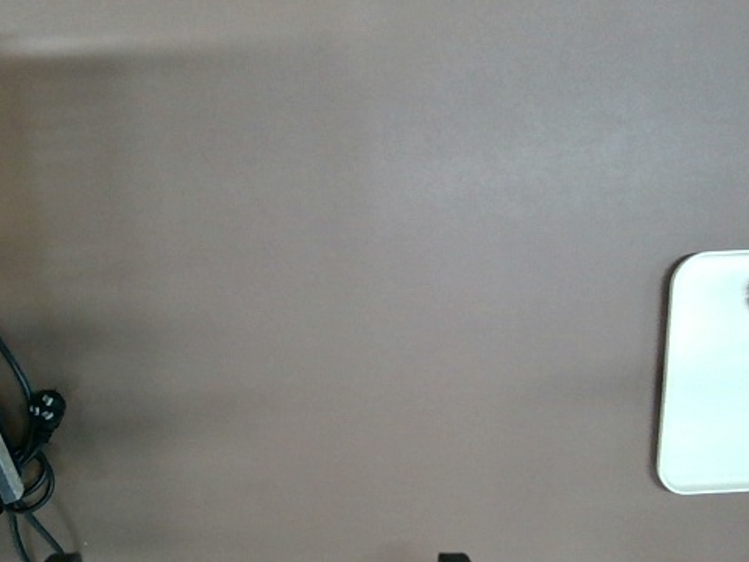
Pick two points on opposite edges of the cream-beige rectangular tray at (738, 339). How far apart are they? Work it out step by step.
Actual span ~ 26.0 cm
Opposite edges: (738, 252), (738, 490)
Span in pixels = 490 - 252 = 238 px
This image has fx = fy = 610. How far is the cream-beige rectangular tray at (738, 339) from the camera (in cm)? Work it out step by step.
Distance = focal length * actual span / span in pixels = 610 * 26.0 / 238 = 66.6 cm
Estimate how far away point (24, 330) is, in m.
0.60
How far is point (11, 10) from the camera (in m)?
0.55
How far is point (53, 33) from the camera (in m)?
0.55
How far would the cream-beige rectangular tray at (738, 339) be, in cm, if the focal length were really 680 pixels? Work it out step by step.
Distance = focal length * actual span / span in pixels = 680 * 26.0 / 238 = 74.3 cm
